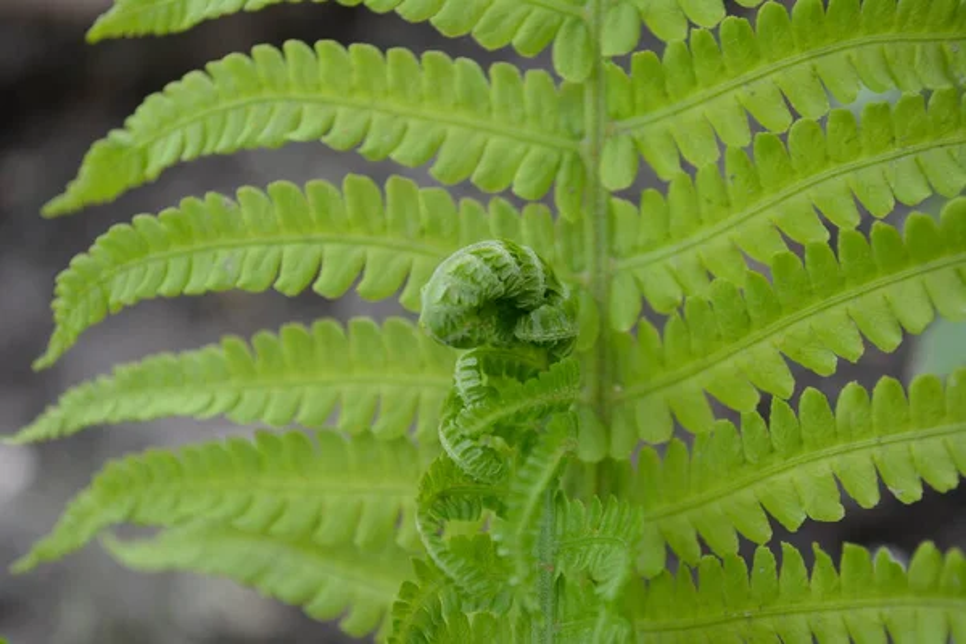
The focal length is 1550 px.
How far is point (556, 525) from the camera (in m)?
0.233
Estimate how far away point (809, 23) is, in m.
0.252
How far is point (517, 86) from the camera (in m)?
0.273
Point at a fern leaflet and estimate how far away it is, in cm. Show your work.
Location: (345, 118)
Edges: (89, 152), (577, 113)
Apparent size = sqrt((577 - 89)^2 + (152 - 113)^2) = 490 px
True size ≈ 8.7 cm
Depth = focal length * true size / apparent size = 1550 * 8.7 / 490 = 27.5 cm
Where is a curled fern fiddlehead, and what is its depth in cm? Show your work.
Location: (507, 449)
Edges: (498, 243), (533, 639)
Apparent size = sqrt((533 - 498)^2 + (639 - 243)^2) = 398 px
True size ≈ 6.0 cm
Depth = focal length * true size / apparent size = 1550 * 6.0 / 398 = 23.4 cm
